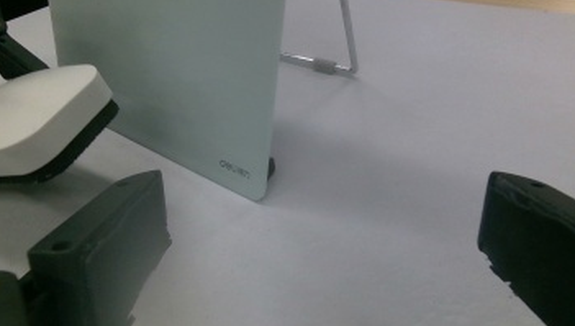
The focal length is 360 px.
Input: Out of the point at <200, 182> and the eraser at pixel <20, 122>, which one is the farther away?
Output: That's the point at <200, 182>.
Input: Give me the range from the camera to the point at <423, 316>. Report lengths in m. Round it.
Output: Roughly 0.14 m.
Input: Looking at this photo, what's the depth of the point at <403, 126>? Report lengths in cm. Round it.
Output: Roughly 23 cm from the viewpoint.
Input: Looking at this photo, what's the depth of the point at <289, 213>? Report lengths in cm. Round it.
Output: It's about 19 cm away.
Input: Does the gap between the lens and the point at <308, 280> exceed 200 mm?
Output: no
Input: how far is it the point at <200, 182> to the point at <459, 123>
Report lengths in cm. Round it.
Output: Around 17 cm.
